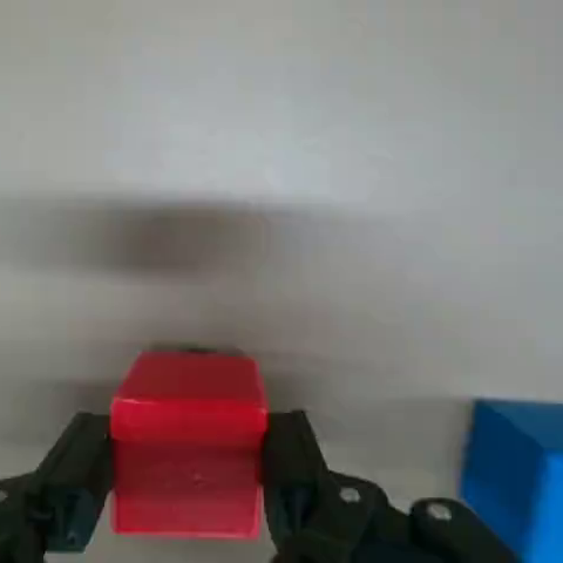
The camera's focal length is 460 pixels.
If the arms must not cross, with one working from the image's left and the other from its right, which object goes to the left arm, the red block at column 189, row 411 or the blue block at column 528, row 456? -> the red block
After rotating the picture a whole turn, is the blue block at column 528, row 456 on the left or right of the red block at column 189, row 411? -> right
